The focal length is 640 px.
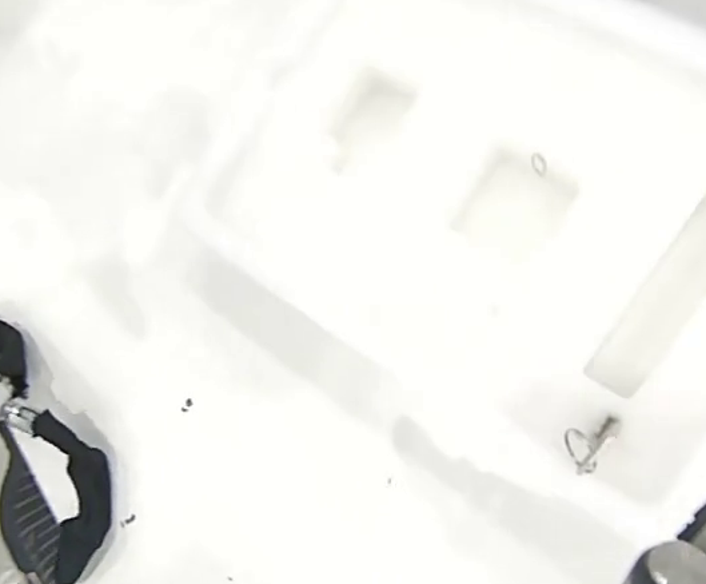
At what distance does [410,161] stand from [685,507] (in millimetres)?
208

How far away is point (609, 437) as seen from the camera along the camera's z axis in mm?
272

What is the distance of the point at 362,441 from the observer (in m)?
0.341

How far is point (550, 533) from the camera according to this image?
0.299 metres

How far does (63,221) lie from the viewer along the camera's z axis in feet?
1.461

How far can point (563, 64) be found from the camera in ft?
1.055

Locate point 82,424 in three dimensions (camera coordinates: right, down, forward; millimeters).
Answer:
(-178, 85, 406)

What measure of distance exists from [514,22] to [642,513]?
244 millimetres

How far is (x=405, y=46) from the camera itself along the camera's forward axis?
1.154ft

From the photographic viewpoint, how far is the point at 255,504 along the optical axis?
0.353 meters

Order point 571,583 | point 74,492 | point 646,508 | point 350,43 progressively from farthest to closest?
point 74,492, point 350,43, point 571,583, point 646,508

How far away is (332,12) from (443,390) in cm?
23.7

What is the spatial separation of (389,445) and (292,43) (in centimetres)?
25.1

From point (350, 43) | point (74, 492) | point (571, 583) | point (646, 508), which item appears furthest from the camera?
point (74, 492)

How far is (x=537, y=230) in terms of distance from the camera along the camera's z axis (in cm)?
30.7

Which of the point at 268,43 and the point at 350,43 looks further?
the point at 268,43

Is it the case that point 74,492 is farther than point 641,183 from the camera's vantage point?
Yes

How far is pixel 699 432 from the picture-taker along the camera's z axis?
261 mm

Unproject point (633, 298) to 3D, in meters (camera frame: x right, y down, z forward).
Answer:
(0.125, 0.003, 0.286)

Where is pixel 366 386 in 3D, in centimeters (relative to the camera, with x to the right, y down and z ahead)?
(0.5, 5.2, 34.8)

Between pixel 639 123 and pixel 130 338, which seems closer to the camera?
pixel 639 123

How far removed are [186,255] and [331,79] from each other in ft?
0.455

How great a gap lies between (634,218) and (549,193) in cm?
4.1
